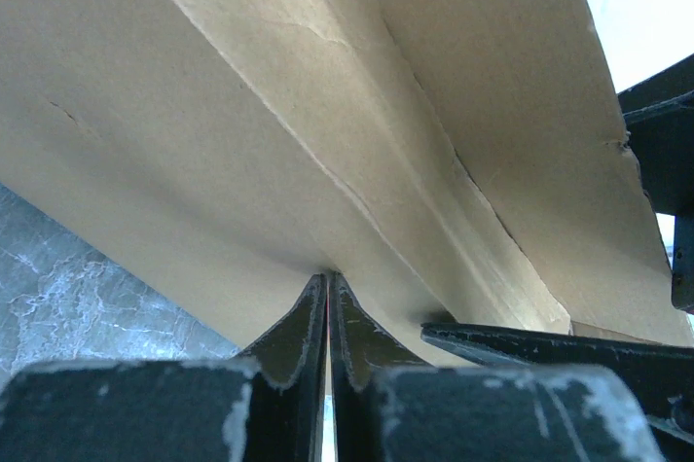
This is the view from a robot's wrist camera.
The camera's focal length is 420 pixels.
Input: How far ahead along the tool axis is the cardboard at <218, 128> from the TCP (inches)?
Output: about 0.3 in
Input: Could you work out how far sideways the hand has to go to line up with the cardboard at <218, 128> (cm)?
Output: left by 2.7 cm
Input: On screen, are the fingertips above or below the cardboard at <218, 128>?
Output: below
